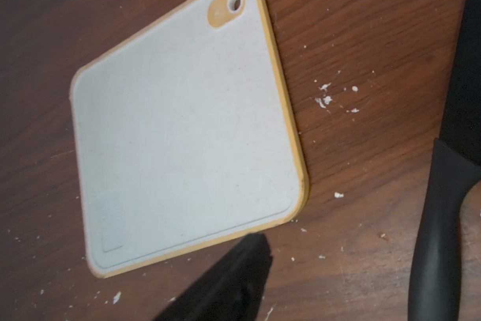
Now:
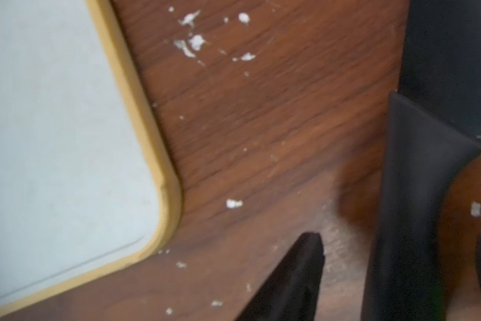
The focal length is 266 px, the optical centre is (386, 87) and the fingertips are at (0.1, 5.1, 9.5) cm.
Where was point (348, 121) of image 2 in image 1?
[409, 152]
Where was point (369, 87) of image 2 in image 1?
[422, 133]
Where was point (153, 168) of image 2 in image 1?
[298, 169]
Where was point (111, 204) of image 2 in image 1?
[271, 187]
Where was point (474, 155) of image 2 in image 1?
[480, 178]
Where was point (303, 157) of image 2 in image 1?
[381, 171]
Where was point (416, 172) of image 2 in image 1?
[447, 185]
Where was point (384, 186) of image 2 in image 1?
[428, 193]
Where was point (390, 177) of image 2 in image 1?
[432, 188]
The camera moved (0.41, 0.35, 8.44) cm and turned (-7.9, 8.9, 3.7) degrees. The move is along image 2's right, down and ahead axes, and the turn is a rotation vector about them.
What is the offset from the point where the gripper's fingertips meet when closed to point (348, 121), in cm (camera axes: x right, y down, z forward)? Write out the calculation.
Same point in image 1: (409, 152)
Lens distortion: small
Without the rotation = (409, 152) rotated by (7.9, -8.9, -3.7) degrees = (370, 114)
Shift in x = 370 - 348 = 22 px
Pixels from centre = 370 - 386 = -16 px
Depth = (focal length × move right - pixels from centre × move ahead) / shift = (266 × 0.41 - (-16) × 8.44) / 22 = (109.06 - (-135.04)) / 22 = 244.1 / 22 = 11.1 cm
Right of the camera = (x - centre x) × depth / focal length = (348 - 386) × 11.1 / 266 = -1.6 cm
Down from the camera = (y - centre y) × depth / focal length = (121 - 87) × 11.1 / 266 = 1.4 cm
Offset = (right, down, depth) - fingertips = (-1.6, 1.4, 11.1) - (0.1, 5.1, 9.5) = (-1.7, -3.7, 1.6) cm
Is that point where the fingertips would close? no
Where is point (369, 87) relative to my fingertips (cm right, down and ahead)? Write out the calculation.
Same point in image 1: (422, 133)
Lens distortion: small
Without the rotation = (422, 133) rotated by (7.9, -8.9, -3.7) degrees = (382, 95)
Shift in x = 382 - 369 = 13 px
Pixels from centre = 382 - 386 = -4 px
Depth = (focal length × move right - pixels from centre × move ahead) / shift = (266 × 0.41 - (-4) × 8.44) / 13 = (109.06 - (-33.76)) / 13 = 142.82 / 13 = 11.0 cm
Right of the camera = (x - centre x) × depth / focal length = (369 - 386) × 11.0 / 266 = -0.7 cm
Down from the camera = (y - centre y) × depth / focal length = (87 - 87) × 11.0 / 266 = 0.0 cm
Offset = (right, down, depth) - fingertips = (-0.7, 0.0, 11.0) - (0.1, 5.1, 9.5) = (-0.8, -5.1, 1.5) cm
Is that point where the fingertips would close? no
